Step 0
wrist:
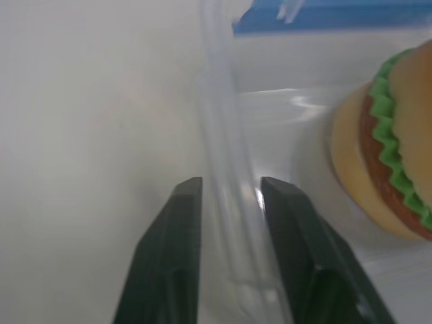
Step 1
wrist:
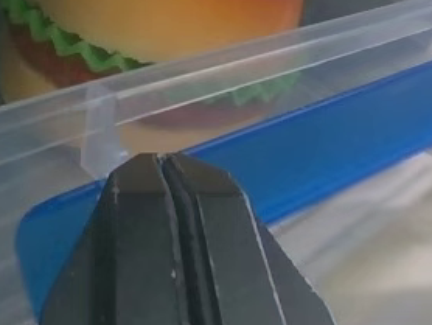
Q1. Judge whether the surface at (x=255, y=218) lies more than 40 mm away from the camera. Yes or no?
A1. yes

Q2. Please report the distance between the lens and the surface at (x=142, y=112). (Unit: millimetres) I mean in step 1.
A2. About 129 mm.

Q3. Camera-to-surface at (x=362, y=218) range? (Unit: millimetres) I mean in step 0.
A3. Estimated at 141 mm.

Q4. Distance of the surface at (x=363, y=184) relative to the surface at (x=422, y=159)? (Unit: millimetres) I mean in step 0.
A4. Roughly 25 mm in a straight line.

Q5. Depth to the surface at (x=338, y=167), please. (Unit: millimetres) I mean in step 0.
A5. Roughly 134 mm from the viewpoint.

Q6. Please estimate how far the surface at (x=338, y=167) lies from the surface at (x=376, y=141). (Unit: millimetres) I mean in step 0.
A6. That's roughly 21 mm.

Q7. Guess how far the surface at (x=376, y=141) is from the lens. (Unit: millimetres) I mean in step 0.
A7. Looks like 123 mm.

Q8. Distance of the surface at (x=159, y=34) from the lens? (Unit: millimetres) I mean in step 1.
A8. I'd estimate 181 mm.

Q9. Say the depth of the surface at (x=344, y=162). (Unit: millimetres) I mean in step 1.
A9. I'd estimate 167 mm.

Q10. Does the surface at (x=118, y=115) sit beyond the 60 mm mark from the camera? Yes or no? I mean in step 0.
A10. yes

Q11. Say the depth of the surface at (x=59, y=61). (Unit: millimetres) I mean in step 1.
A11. About 190 mm from the camera.

